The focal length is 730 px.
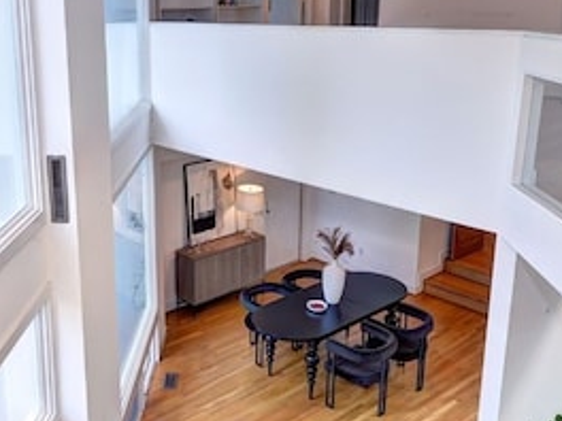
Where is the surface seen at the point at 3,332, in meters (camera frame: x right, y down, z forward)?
(-1.02, 0.45, 2.54)

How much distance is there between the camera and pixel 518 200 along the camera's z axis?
4.66m

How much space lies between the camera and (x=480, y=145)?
502cm

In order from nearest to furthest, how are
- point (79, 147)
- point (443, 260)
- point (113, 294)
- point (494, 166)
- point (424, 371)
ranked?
point (79, 147)
point (113, 294)
point (494, 166)
point (424, 371)
point (443, 260)

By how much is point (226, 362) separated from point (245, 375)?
0.37 m

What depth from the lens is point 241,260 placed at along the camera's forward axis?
10057 mm

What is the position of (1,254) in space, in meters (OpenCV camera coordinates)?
(-1.01, 0.16, 2.51)

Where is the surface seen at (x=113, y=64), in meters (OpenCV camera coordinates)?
(-1.49, -1.29, 6.36)

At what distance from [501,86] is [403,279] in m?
6.09

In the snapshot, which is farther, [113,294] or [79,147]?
[113,294]

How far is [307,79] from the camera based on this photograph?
20.3ft

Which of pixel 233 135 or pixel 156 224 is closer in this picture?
pixel 233 135

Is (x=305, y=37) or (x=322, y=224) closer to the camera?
(x=305, y=37)

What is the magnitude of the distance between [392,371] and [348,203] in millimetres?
3398

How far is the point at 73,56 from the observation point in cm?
313

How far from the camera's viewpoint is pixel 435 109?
5266 mm

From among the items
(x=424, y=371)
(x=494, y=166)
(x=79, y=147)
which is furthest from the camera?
(x=424, y=371)

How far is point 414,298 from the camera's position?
10.4 meters

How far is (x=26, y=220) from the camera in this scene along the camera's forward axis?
286 centimetres

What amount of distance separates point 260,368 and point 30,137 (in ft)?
18.6

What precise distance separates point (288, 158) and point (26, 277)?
3.88 m

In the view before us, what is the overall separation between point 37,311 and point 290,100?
12.5ft

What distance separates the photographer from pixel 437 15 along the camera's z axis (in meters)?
9.17
